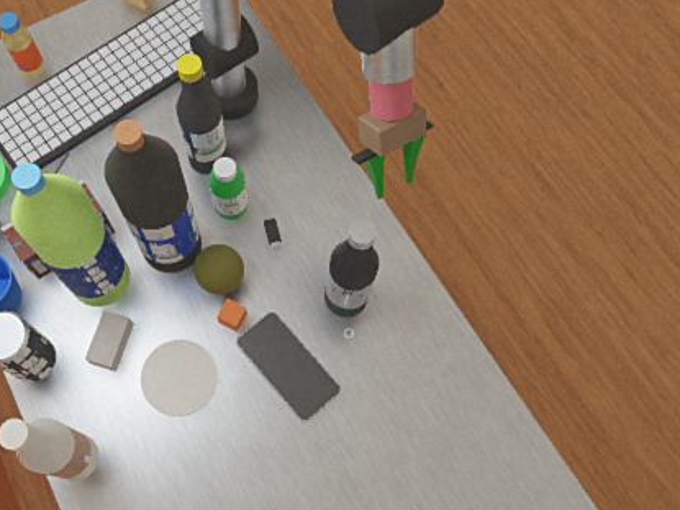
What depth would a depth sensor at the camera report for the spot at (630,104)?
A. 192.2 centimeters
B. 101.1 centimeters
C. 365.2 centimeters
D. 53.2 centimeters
A.
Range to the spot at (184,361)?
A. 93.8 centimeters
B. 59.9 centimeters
A.
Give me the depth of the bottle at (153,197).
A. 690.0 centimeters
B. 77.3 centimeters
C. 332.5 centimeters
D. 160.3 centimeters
B.
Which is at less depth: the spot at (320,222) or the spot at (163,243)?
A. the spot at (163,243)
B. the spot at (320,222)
A.
